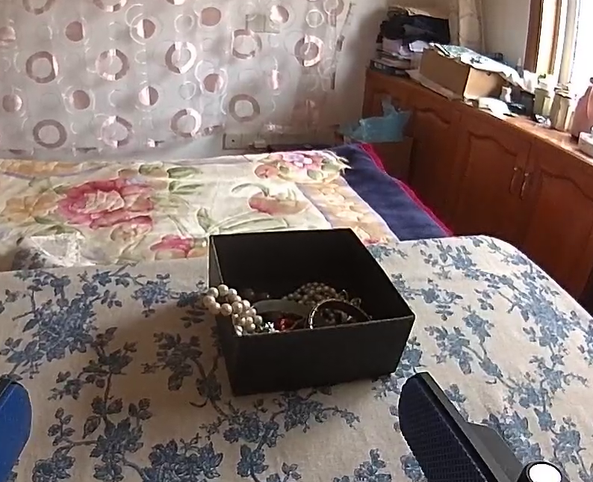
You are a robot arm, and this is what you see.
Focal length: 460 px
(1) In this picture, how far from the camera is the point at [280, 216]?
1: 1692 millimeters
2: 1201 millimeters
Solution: 2
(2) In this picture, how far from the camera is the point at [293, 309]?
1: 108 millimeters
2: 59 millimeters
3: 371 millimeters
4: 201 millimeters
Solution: 3
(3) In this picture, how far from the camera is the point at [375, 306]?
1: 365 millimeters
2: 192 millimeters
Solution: 1
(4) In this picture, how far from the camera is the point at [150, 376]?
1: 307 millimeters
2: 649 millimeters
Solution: 1
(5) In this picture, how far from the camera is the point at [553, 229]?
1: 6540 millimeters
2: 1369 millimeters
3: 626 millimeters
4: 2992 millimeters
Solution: 2
